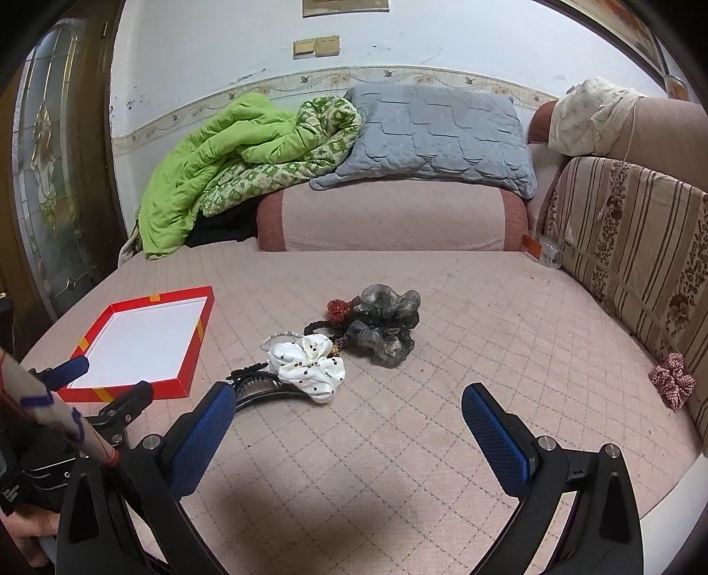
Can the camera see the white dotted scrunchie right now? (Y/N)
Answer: Y.
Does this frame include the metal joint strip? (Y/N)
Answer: N.
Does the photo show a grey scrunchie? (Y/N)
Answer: Y.
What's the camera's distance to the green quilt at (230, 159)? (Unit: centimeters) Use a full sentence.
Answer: From the look of it, the green quilt at (230, 159) is 74.4 cm from the camera.
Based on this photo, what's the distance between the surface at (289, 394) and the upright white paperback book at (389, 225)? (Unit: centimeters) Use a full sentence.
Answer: I don't see any upright white paperback book in this image.
